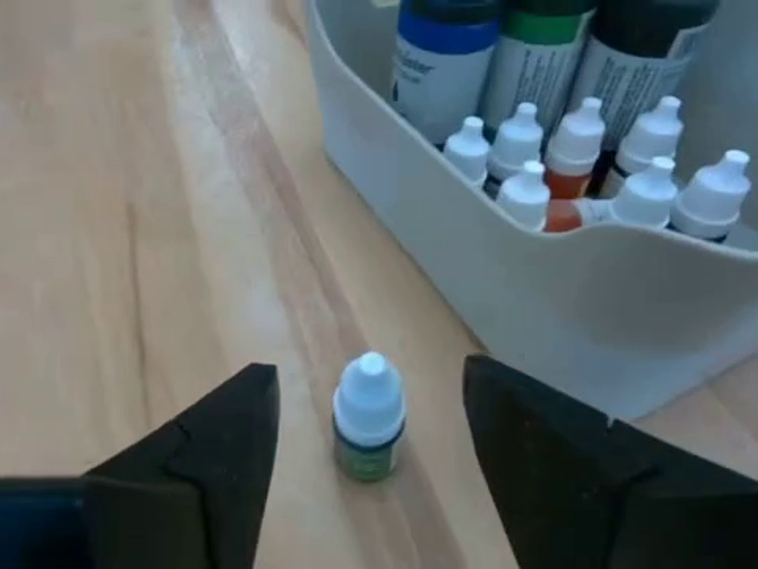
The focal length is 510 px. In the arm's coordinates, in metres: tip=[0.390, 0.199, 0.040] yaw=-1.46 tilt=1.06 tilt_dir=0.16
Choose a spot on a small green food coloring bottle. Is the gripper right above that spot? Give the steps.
Small green food coloring bottle: pixel (368, 418)
Going straight down, the gripper lands at: (375, 404)
Gap right in the image ≈ -0.001 m
Gap up in the image ≈ -0.002 m
Image right, in the arm's axes = (cos(yaw), sin(yaw)) = (cos(-1.46), sin(-1.46)) = (0.111, -0.994)
Image up, in the arm's axes = (-sin(yaw), cos(yaw)) = (0.994, 0.111)
Move = gap right * image right + gap up * image up = -0.001 * (0.111, -0.994) + (-0.002) * (0.994, 0.111) = (-0.002, 0.001) m
Target = tip + move = (0.390, 0.199) + (-0.002, 0.001) = (0.388, 0.200) m
Distance to move = sqrt((-0.002)^2 + 0.001^2) = 0.002 m
Lined up (within 0.02 m)? 0.002 < 0.02, so yes
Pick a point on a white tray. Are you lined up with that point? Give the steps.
White tray: pixel (575, 301)
Going straight down, the gripper lands at: (375, 404)
Gap right in the image ≈ 0.050 m
Gap up in the image ≈ 0.021 m
Image right, in the arm's axes = (cos(yaw), sin(yaw)) = (cos(-1.46), sin(-1.46)) = (0.111, -0.994)
Image up, in the arm's axes = (-sin(yaw), cos(yaw)) = (0.994, 0.111)
Move = gap right * image right + gap up * image up = 0.050 * (0.111, -0.994) + 0.021 * (0.994, 0.111) = (0.026, -0.047) m
Target = tip + move = (0.390, 0.199) + (0.026, -0.047) = (0.416, 0.152) m
Distance to move = sqrt(0.026^2 + (-0.047)^2) = 0.054 m
Lined up (within 0.02 m)? 0.054 >= 0.02, so no
